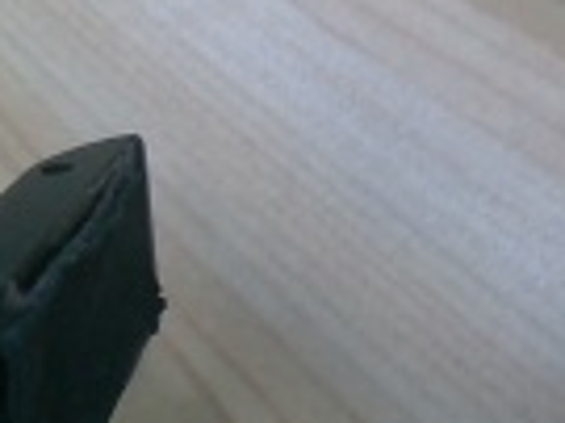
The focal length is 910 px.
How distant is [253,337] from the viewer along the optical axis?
11.9 cm

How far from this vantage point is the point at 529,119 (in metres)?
0.129

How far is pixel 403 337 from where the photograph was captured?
119 millimetres

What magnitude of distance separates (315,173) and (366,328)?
0.023m

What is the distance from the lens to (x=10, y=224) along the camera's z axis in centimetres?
8.0

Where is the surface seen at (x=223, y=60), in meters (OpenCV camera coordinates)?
(-0.008, -0.022, 0.133)

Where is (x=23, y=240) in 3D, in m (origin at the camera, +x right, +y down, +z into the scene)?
(-0.020, 0.002, 0.076)

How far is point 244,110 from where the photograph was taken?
0.428 feet

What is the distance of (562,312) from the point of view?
0.119 metres

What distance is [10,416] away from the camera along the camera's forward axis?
68mm

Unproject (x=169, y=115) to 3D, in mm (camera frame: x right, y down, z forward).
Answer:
(-15, -14, 130)

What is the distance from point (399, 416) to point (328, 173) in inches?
1.33

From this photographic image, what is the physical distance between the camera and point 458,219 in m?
0.124

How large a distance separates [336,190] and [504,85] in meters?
0.030

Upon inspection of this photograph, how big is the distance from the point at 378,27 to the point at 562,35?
29 millimetres

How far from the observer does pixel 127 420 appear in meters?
0.116
